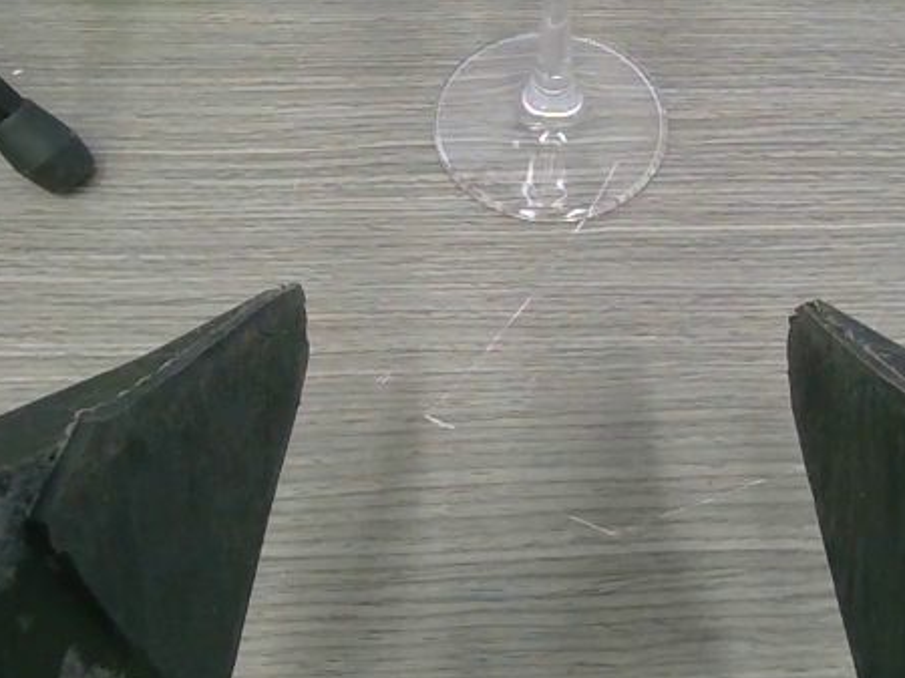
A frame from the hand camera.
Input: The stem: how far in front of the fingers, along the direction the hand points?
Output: approximately 116 mm
